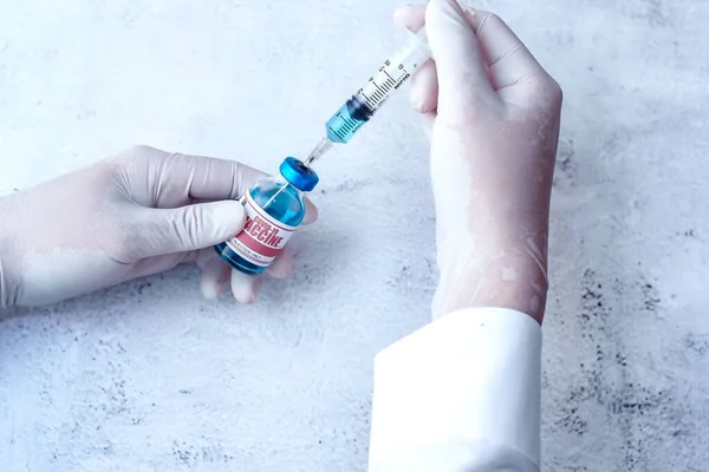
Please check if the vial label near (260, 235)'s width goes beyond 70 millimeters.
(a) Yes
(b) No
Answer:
b
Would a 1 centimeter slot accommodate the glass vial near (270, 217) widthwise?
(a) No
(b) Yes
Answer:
a
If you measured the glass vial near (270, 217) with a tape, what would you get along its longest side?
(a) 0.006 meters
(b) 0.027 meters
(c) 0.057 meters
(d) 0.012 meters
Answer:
c
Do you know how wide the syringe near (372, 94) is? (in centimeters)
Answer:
1.2 centimeters.
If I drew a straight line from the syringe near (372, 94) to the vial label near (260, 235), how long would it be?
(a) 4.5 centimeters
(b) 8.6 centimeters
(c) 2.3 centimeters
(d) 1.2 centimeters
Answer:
b
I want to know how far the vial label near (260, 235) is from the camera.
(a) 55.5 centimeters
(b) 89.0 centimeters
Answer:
a
